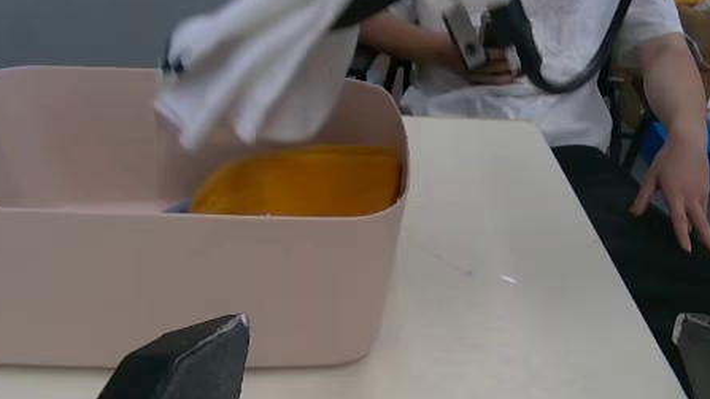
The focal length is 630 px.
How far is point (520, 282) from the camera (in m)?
0.395
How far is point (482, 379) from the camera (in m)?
0.326
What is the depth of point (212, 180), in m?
0.325
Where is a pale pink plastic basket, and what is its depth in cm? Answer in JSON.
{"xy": [50, 131], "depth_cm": 37.9}
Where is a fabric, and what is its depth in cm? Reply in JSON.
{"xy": [258, 65], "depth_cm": 24.6}
